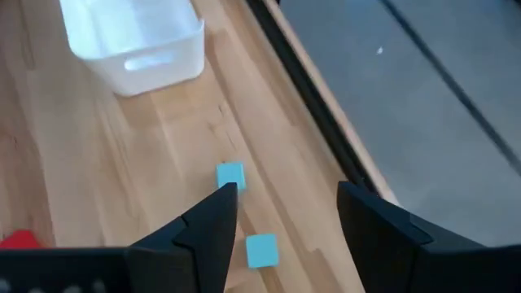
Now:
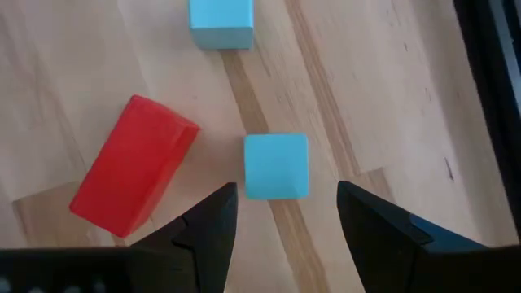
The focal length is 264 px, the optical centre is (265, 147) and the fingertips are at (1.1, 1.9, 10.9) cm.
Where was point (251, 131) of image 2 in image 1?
[248, 234]
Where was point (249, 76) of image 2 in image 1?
[243, 203]
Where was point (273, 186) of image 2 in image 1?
[260, 260]
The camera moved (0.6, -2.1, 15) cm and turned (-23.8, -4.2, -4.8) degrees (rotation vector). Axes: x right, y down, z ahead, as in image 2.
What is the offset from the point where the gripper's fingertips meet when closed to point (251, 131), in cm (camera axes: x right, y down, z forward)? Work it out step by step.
Same point in image 1: (248, 234)
Lens distortion: small, but the point shifts too little to triangulate reliably
Depth by eye ≈ 15.2 cm
Right of the camera = (x − centre x) × depth / focal length = (251 − 265) × 15.2 / 264 = -0.8 cm
Down from the camera = (y − centre y) × depth / focal length = (131 − 147) × 15.2 / 264 = -0.9 cm
From the fingertips = (right, down, depth) − fingertips = (-0.8, -0.9, 15.2) − (1.1, 1.9, 10.9) = (-1.9, -2.8, 4.3) cm
Would closing now pinch that exact spot? no
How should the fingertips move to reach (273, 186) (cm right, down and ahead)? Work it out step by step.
Same point in image 1: (260, 260)
Lens distortion: small
With the camera's turn undone = (260, 260) rotated by (23.8, 4.2, 4.8) degrees = (275, 144)
Shift in y = 144 − 186 = -42 px
Pixels from centre = 144 − 147 = -3 px
Depth = (focal length × move down − pixels from centre × move ahead) / shift = (264 × (-2.1) − (-3) × 15) / (-42) = (-554.4 − (-45)) / (-42) = -509.4 / (-42) = 12.1 cm
Right of the camera = (x − centre x) × depth / focal length = (273 − 265) × 12.1 / 264 = 0.4 cm
Down from the camera = (y − centre y) × depth / focal length = (186 − 147) × 12.1 / 264 = 1.8 cm
From the fingertips = (right, down, depth) − fingertips = (0.4, 1.8, 12.1) − (1.1, 1.9, 10.9) = (-0.7, -0.1, 1.2) cm
Would closing now pinch that exact spot? maybe
